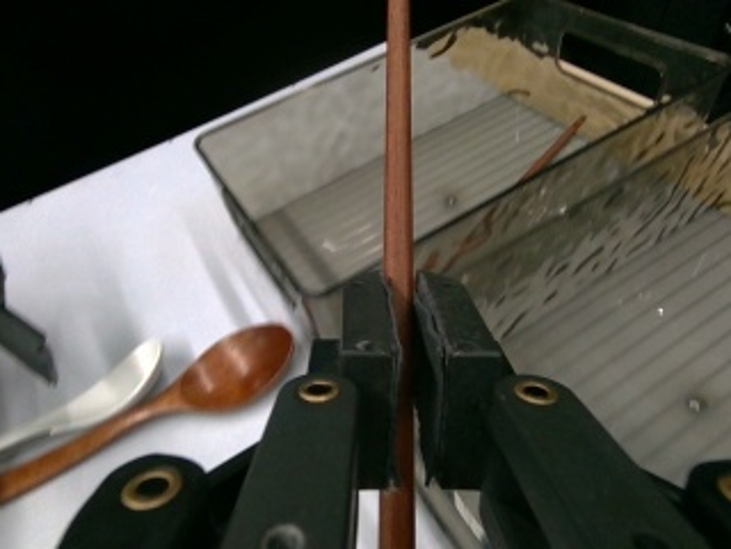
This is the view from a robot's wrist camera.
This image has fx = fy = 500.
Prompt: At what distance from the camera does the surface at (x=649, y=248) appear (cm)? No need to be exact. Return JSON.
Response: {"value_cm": 29}

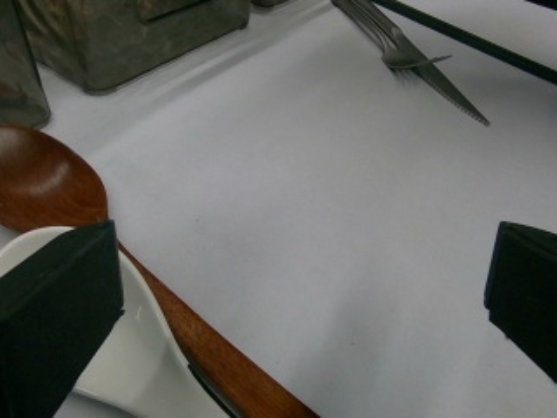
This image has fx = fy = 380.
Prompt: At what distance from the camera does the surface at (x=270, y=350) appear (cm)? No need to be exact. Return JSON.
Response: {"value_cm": 14}

